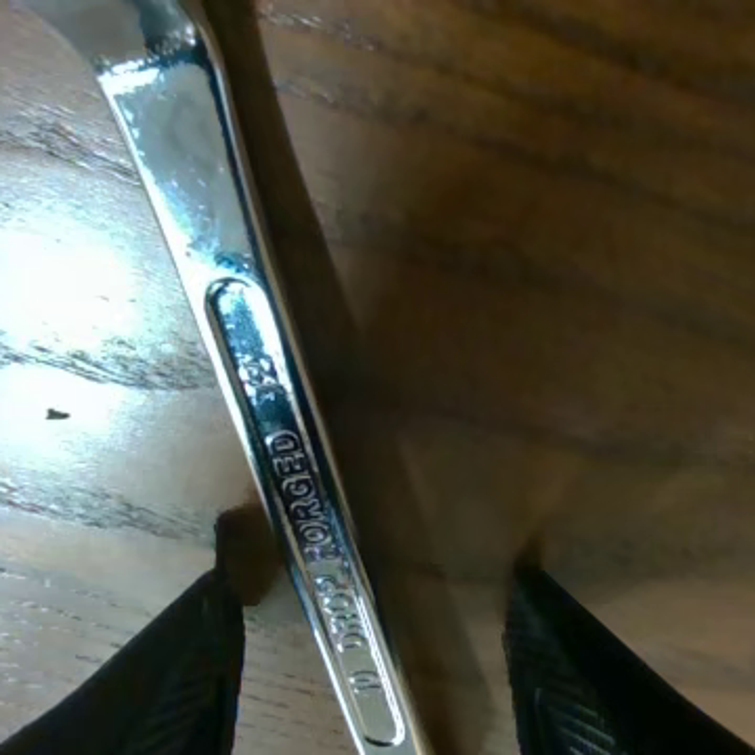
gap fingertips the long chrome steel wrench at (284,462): 3cm
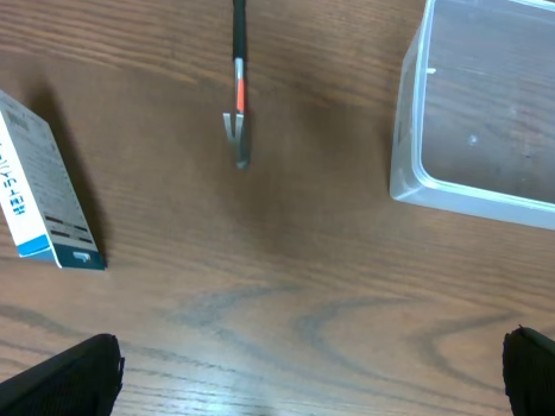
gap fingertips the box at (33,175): 28cm
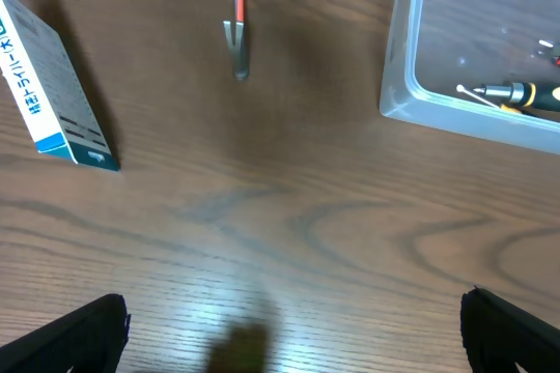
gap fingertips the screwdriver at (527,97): 38cm
